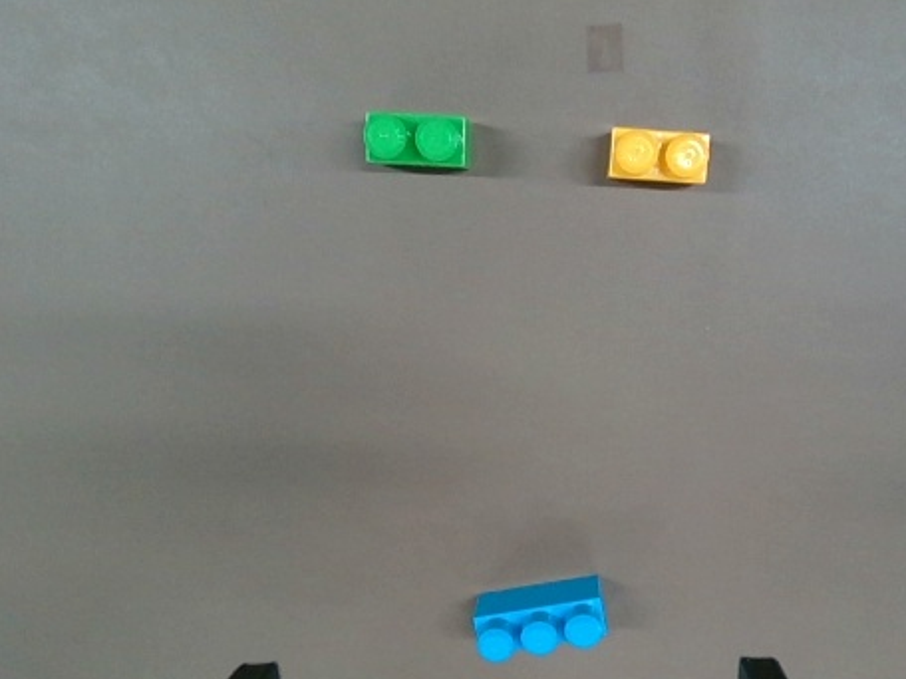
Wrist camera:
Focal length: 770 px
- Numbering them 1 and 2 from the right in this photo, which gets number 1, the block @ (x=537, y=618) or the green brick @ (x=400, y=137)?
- the block
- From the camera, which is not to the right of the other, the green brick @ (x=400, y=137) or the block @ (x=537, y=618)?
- the green brick
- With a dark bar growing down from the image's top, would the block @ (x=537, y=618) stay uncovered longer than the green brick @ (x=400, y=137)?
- yes
